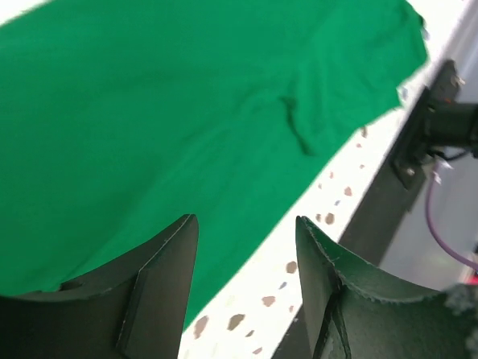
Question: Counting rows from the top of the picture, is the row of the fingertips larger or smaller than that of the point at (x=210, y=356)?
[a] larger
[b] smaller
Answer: [b] smaller

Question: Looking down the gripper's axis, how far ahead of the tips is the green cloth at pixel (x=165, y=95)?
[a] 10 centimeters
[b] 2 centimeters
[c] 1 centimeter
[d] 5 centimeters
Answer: [a] 10 centimeters

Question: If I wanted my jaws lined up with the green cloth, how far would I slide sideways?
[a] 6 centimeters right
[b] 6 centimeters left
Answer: [b] 6 centimeters left

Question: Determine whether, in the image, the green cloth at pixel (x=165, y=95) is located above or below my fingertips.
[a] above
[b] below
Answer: [a] above

